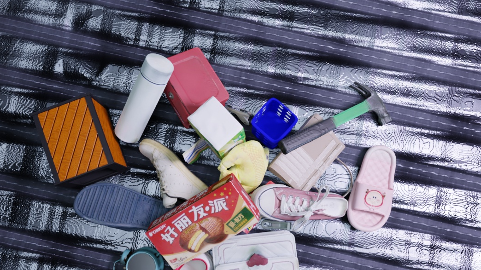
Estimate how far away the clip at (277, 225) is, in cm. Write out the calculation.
Edges: (260, 223), (291, 226)
Actual size across the line of sight ≈ 7.6 cm
Apparent size = √((291 − 260)² + (226 − 223)²) = 31 px
Focal length ≈ 420 px
Distance from the camera = focal length × actual size ÷ apparent size = 420 × 7.6 ÷ 31 = 103.0 cm
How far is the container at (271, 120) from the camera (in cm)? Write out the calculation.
Edges: (287, 106), (258, 139)
Actual size across the line of sight ≈ 10.7 cm
Apparent size = √((287 − 258)² + (139 − 106)²) = 44 px
Distance from the camera = focal length × actual size ÷ apparent size = 420 × 10.7 ÷ 44 = 102.1 cm
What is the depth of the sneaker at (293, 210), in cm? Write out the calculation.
Edges: (251, 198), (347, 205)
Actual size across the line of sight ≈ 22.5 cm
Apparent size = √((347 − 251)² + (205 − 198)²) = 96 px
Distance from the camera = focal length × actual size ÷ apparent size = 420 × 22.5 ÷ 96 = 98.4 cm
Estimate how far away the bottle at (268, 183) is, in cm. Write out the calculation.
Edges: (269, 180), (245, 233)
Actual size across the line of sight ≈ 14.3 cm
Apparent size = √((269 − 245)² + (233 − 180)²) = 58 px
Distance from the camera = focal length × actual size ÷ apparent size = 420 × 14.3 ÷ 58 = 103.6 cm
